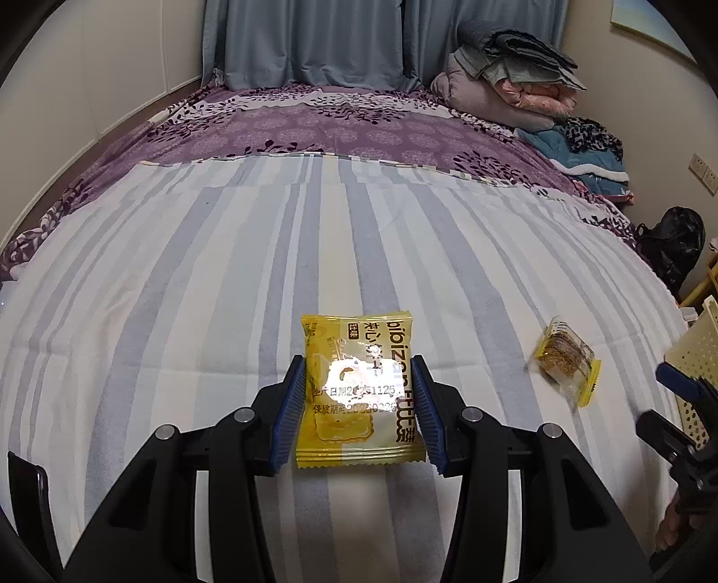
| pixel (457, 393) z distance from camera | 90 mm |
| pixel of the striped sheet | (224, 268) |
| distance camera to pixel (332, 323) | 126 mm |
